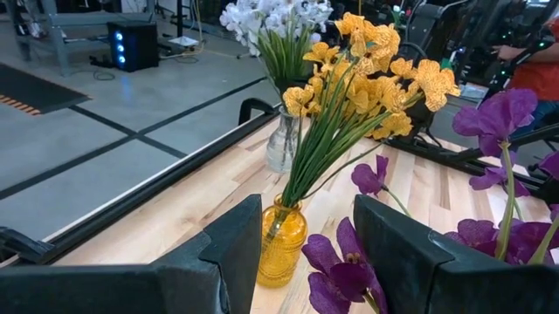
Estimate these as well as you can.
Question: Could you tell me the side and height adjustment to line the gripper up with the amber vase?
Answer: left 0.5 inches, down 6.4 inches

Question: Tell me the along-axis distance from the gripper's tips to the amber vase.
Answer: about 7.4 inches

